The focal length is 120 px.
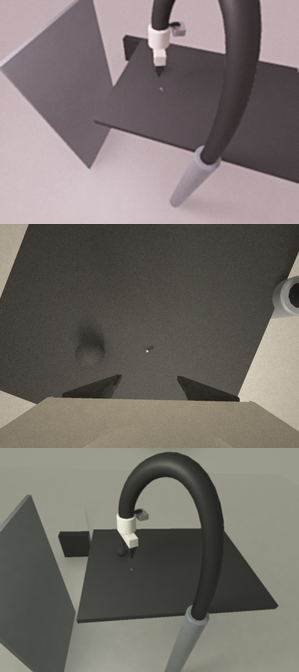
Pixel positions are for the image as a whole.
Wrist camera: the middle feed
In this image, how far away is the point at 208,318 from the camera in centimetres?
27.8

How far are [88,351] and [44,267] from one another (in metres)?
0.23

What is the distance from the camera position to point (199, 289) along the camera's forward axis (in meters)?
0.28

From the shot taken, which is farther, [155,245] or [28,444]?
[155,245]

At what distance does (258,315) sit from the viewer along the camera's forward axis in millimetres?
280

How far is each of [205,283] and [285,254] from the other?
0.670 ft

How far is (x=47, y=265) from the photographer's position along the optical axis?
0.880ft

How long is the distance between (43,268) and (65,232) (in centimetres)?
9.9

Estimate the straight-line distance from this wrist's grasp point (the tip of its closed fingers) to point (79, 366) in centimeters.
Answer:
20.4

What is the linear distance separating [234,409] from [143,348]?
0.22 m

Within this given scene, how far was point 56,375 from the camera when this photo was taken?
0.901ft

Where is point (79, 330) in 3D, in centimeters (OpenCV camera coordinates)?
(-16.2, -1.4, 27.3)

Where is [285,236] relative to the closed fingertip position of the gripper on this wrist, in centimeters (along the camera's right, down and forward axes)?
(32.3, -29.2, 11.9)

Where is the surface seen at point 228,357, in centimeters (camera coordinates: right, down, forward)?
(19.0, 5.1, 28.1)

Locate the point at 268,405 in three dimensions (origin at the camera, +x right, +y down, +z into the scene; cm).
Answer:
(126.3, 73.7, 123.9)

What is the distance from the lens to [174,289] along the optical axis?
27.5cm

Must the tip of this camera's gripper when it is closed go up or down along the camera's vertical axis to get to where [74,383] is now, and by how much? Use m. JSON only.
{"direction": "down", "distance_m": 0.057}

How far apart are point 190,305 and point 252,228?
234 mm

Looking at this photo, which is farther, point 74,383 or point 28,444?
point 74,383

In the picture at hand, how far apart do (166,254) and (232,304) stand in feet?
0.64

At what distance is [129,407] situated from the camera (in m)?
0.07

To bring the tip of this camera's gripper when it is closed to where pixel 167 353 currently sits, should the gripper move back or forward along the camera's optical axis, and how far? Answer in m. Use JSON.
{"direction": "forward", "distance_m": 0.120}

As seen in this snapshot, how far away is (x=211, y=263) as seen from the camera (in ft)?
0.90

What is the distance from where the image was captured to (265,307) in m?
0.28
